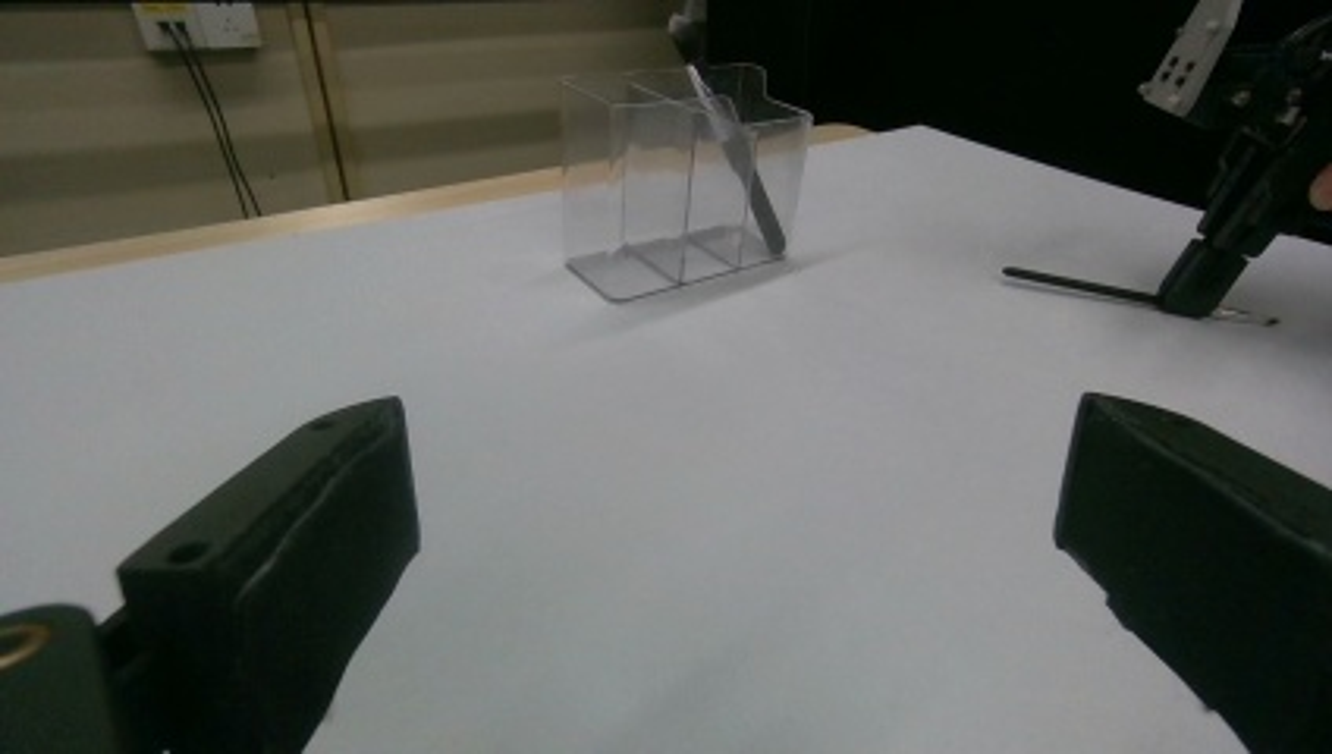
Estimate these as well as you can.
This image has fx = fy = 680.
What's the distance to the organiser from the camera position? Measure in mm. About 329 millimeters from the camera.
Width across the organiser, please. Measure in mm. The organiser: about 131 millimeters.
